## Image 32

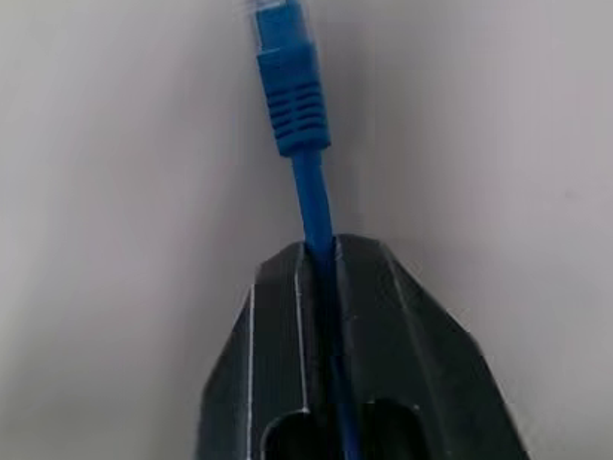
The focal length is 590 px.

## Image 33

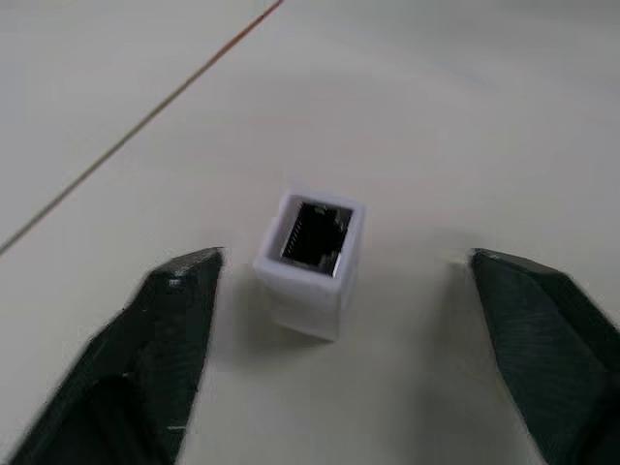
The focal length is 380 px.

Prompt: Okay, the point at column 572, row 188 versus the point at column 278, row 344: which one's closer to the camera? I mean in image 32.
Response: The point at column 278, row 344.

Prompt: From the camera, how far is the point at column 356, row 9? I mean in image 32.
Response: 0.112 metres.

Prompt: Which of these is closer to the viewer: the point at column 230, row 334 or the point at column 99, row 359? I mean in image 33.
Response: The point at column 99, row 359.

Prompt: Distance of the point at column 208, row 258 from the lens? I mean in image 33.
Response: 0.088 metres.

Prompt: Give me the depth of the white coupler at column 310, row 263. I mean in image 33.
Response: 0.086 metres.

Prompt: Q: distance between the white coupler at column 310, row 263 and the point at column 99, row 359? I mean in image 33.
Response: 0.044 metres.

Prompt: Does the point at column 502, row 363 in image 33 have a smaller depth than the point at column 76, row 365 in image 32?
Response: Yes.

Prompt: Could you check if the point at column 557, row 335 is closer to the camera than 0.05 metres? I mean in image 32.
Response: No.

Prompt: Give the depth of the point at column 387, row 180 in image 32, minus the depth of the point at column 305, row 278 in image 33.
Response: 0.028 metres.

